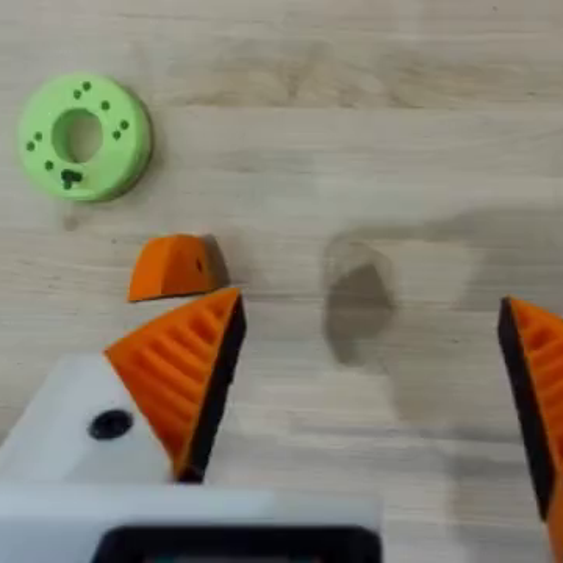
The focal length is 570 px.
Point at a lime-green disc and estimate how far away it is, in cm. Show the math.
Pixel: (78, 94)
Edge pixels: (19, 137), (150, 137)
Span in pixels = 150 - 19 = 131 px
Physical span: about 9.1 cm
Depth = focal length * physical span / span in pixels = 570 * 9.1 / 131 = 39.6 cm
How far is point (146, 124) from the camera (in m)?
0.397
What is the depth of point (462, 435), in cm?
39.2
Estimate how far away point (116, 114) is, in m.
0.388
